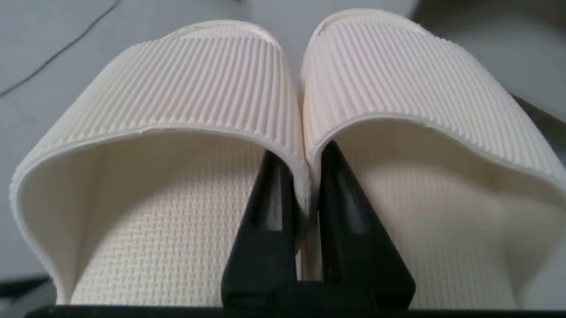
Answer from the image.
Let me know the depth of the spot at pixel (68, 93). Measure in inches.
32.5
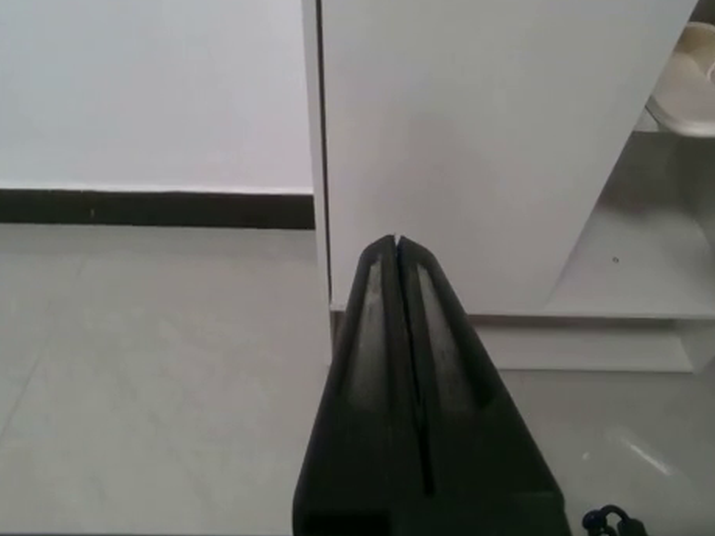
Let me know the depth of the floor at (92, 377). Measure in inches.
26.8
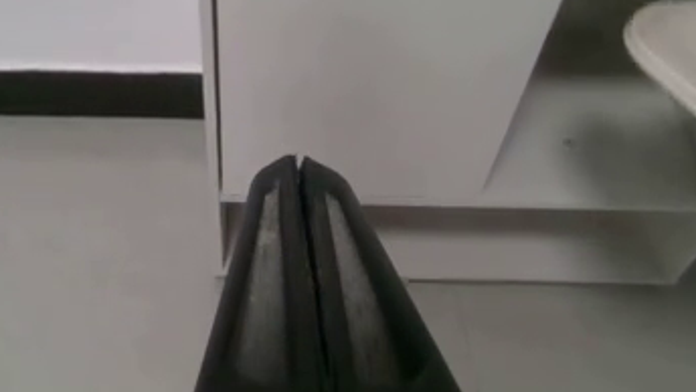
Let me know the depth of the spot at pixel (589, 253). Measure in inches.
31.8
